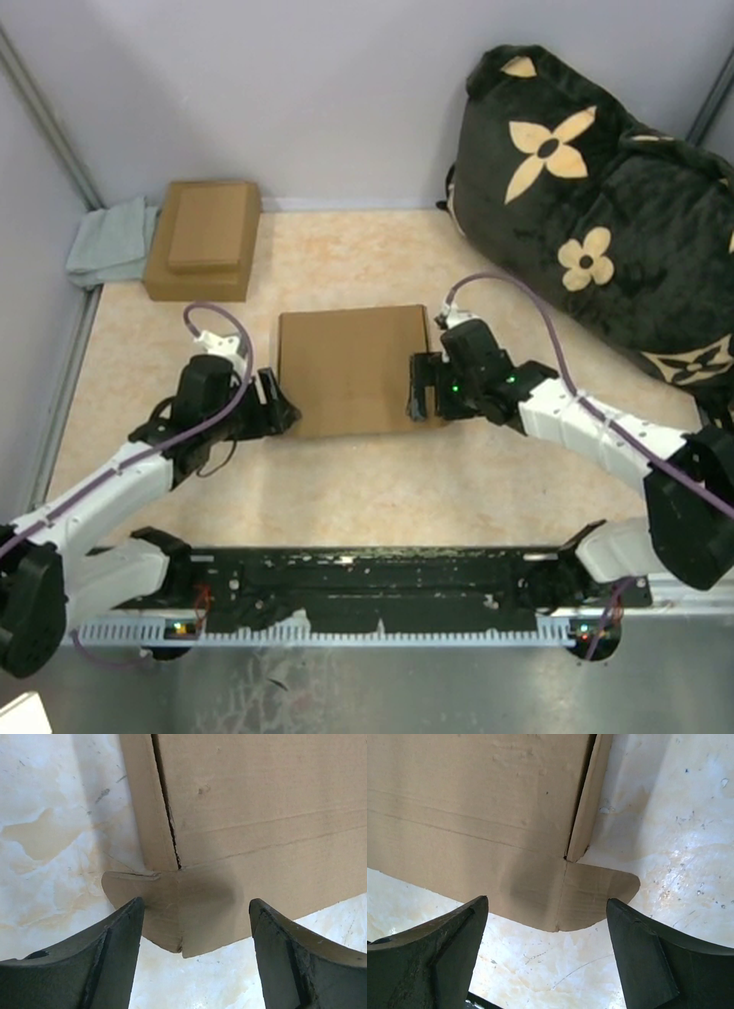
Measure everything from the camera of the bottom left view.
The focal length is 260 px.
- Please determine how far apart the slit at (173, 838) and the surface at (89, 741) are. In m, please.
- ~0.097 m
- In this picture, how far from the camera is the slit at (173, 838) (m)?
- Depth: 0.133 m.
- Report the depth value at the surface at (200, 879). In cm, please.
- Close to 14.0 cm.
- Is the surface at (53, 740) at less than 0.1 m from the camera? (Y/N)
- N
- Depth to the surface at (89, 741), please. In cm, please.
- Looks like 17.2 cm.
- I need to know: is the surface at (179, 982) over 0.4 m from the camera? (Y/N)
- N
